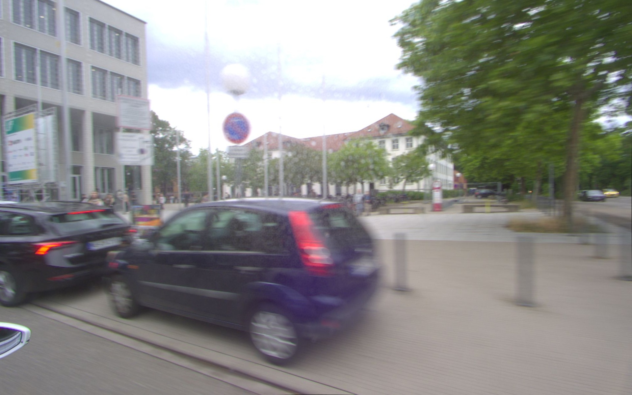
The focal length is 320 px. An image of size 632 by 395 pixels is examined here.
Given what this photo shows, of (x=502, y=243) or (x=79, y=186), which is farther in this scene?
(x=79, y=186)

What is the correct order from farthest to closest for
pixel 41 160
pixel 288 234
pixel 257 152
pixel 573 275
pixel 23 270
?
pixel 257 152, pixel 41 160, pixel 573 275, pixel 23 270, pixel 288 234

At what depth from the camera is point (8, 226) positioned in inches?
191

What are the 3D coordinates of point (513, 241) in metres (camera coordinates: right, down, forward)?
(5.48, 1.01, 8.99)

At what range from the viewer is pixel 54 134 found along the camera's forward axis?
50.6 feet

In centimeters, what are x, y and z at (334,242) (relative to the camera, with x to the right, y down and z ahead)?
(17, 35, 302)

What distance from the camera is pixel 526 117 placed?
7054mm

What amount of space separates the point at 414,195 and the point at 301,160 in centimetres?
2401

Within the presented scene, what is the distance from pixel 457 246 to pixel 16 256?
888 cm

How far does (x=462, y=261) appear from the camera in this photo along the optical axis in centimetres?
668

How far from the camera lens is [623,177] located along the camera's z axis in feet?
250

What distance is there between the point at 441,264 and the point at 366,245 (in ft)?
13.1

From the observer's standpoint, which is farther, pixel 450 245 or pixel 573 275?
pixel 450 245

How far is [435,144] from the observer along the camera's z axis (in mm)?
14161

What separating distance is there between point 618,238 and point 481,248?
4.00 m

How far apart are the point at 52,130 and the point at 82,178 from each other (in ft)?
73.7

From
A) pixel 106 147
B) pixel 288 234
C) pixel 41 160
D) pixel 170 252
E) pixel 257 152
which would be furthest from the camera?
pixel 106 147

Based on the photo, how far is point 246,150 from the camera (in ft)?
20.4

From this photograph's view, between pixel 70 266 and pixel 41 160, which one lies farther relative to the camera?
pixel 41 160

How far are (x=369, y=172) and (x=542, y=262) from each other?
2089 cm

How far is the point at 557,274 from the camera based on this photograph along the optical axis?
547 cm

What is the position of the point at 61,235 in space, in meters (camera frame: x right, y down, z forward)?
(-3.69, 0.45, 4.67)

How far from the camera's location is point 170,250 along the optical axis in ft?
12.0
